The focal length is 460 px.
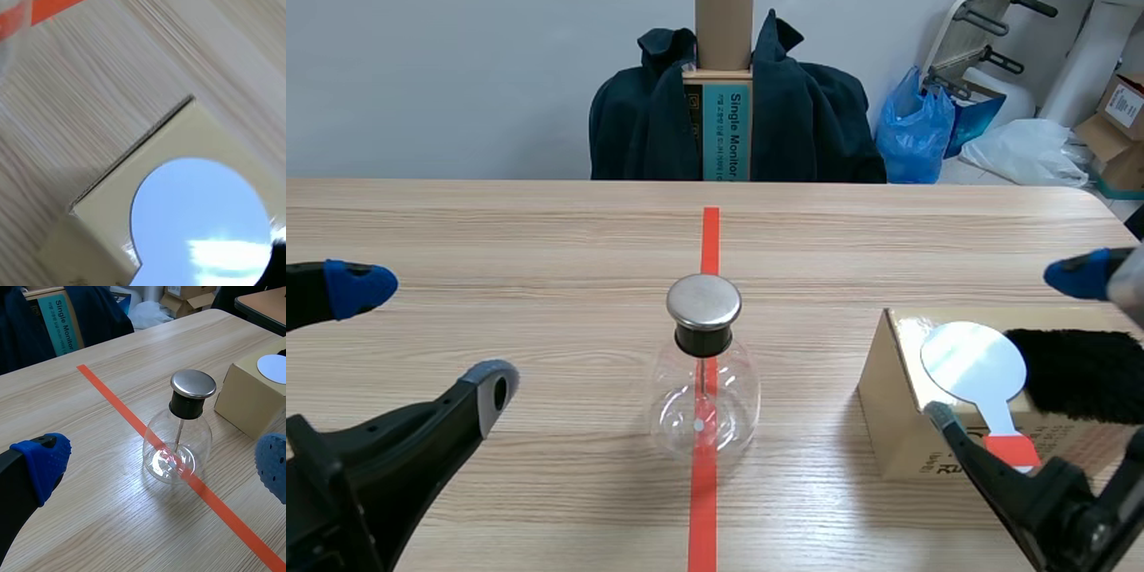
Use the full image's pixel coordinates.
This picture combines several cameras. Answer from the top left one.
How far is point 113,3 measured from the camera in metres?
0.396

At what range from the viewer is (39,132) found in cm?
32.5

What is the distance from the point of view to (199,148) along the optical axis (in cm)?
23.5

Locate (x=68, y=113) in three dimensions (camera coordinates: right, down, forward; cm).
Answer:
(-5.4, -2.1, 33.8)

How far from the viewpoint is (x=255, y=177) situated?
236 mm

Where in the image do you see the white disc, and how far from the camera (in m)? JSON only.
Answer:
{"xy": [200, 229], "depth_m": 0.212}

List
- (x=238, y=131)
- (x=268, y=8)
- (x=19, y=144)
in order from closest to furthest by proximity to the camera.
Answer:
(x=19, y=144) → (x=238, y=131) → (x=268, y=8)

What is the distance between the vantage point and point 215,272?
20.4 cm

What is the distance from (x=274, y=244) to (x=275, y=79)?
232 mm

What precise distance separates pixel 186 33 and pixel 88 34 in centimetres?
9.0

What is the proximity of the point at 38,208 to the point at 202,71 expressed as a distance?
0.184 m

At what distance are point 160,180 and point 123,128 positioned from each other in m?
0.134

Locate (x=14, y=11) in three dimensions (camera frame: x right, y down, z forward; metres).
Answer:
(-0.074, -0.076, 0.268)

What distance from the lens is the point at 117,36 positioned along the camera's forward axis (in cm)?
38.2

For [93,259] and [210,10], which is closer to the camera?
[93,259]

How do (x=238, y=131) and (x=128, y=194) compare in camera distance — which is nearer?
(x=128, y=194)

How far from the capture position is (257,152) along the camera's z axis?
37.7cm

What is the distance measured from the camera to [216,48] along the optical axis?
41.2cm

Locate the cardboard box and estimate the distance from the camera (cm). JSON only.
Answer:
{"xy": [96, 218], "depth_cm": 20.6}
